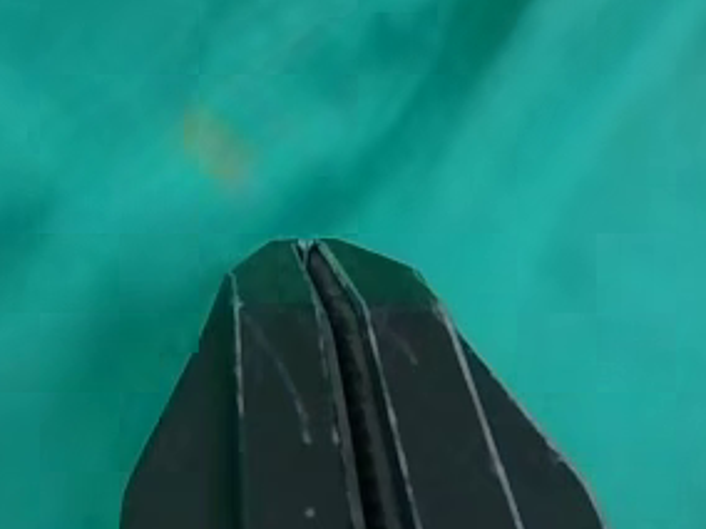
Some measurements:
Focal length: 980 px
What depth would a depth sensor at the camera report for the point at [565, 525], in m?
0.066 m
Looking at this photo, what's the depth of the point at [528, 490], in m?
0.067 m
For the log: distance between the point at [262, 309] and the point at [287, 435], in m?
0.012 m
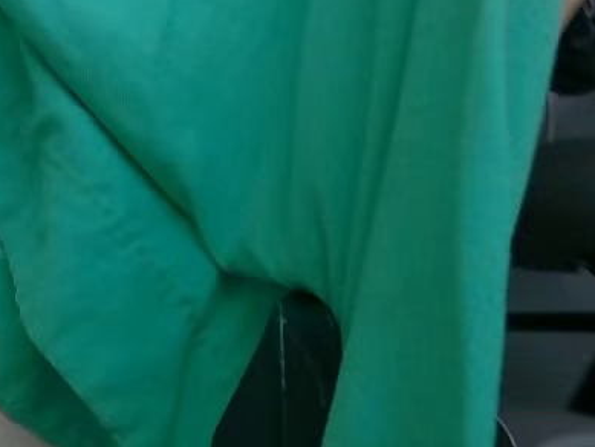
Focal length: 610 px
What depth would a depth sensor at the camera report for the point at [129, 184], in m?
0.096 m
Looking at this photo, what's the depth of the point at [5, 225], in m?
0.105 m
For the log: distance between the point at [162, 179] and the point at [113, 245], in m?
0.013 m
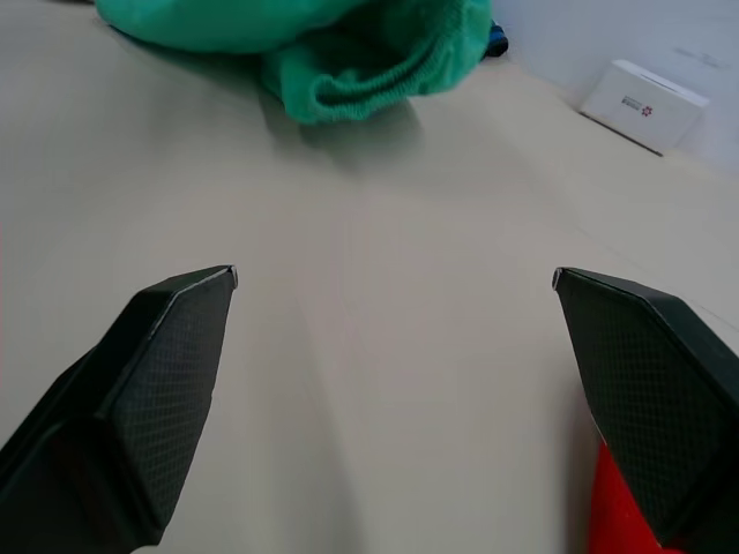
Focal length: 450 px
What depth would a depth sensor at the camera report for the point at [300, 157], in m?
0.289 m
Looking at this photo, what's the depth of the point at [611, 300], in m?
0.080 m
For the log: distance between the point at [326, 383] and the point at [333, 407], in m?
0.010 m
